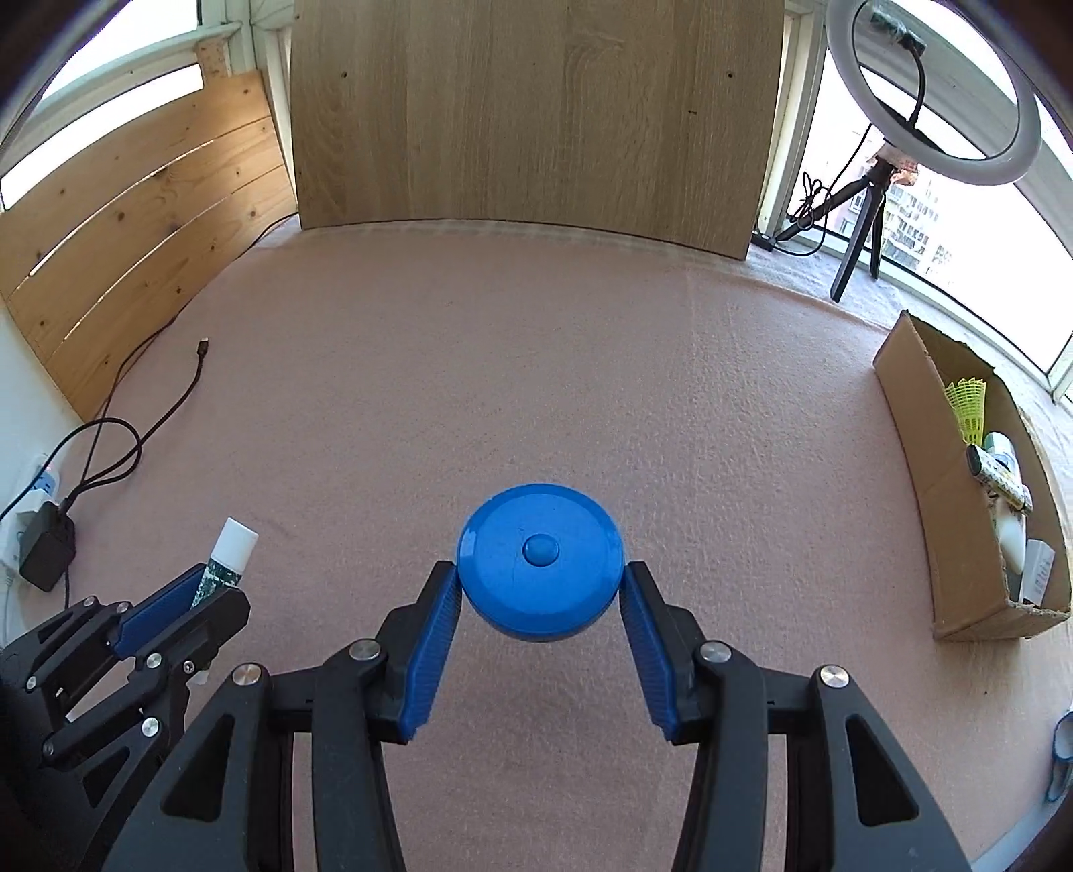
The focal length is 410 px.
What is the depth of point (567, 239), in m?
0.368
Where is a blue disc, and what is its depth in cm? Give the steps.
Location: (542, 561)
Edges: (484, 504), (597, 617)
Apparent span = √((597 − 484)² + (617 − 504)²) = 160 px
Actual span ≈ 4.8 cm
Distance = focal length × actual span ÷ apparent span = 410 × 4.8 ÷ 160 = 12.3 cm
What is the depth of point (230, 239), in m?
0.374
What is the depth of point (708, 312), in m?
0.300
